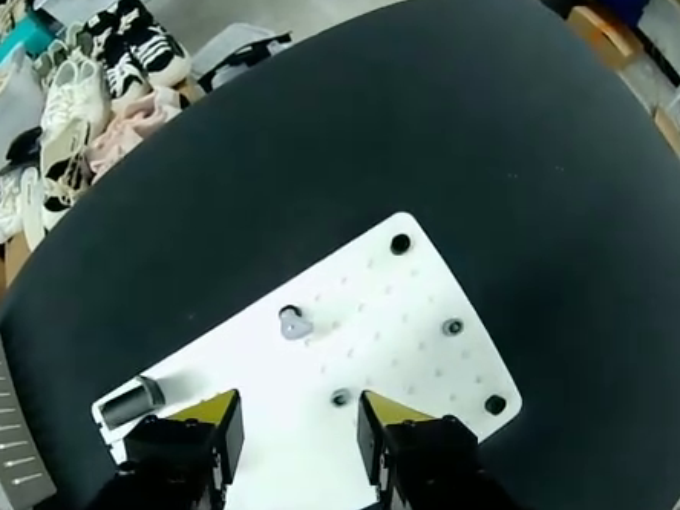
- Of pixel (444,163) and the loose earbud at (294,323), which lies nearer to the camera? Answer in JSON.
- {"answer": "loose earbud at (294,323)"}
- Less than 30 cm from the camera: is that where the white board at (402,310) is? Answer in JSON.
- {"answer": true}
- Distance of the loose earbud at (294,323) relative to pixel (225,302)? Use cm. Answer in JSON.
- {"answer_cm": 7}
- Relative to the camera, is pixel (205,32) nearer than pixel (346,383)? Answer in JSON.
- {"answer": false}
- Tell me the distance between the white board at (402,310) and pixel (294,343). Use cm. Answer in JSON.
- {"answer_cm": 7}
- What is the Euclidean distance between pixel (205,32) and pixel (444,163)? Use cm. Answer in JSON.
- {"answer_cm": 176}
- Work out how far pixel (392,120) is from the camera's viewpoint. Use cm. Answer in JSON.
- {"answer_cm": 24}
